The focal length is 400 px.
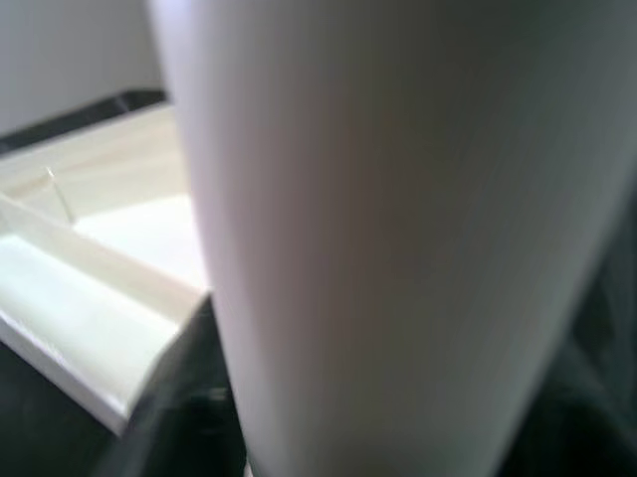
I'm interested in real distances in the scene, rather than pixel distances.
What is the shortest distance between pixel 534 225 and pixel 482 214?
0.016 metres

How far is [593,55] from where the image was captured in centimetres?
4.9

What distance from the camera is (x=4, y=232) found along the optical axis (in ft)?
0.953

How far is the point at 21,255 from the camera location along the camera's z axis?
0.272 meters

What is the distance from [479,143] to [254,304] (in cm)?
3.8

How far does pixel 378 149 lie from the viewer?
46 mm

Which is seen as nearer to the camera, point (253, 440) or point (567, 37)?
point (567, 37)

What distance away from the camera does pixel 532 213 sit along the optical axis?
5.8cm

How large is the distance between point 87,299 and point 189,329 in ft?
0.652

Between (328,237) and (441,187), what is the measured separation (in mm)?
15

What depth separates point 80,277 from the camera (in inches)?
9.91

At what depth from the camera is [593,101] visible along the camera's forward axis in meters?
0.055

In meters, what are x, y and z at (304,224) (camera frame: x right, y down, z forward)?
(-0.002, -0.001, 0.052)

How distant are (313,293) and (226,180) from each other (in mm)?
20

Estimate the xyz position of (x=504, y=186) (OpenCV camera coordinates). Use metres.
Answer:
(0.023, -0.006, 0.050)

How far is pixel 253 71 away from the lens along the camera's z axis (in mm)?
47

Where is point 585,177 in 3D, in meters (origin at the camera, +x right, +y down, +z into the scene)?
(0.047, -0.010, 0.070)

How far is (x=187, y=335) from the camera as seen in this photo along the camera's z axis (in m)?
0.071

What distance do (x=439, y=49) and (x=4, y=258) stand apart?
0.321m
